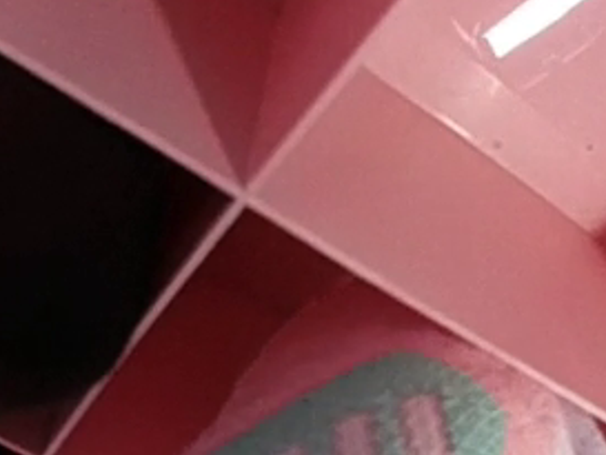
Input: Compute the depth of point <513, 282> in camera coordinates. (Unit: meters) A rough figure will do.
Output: 0.11m
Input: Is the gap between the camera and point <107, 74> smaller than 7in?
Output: Yes
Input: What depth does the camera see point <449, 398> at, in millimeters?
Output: 74mm
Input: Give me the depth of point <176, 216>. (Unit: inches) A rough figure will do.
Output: 4in
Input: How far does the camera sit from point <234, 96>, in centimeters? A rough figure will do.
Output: 9cm
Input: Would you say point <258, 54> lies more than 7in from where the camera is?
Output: No
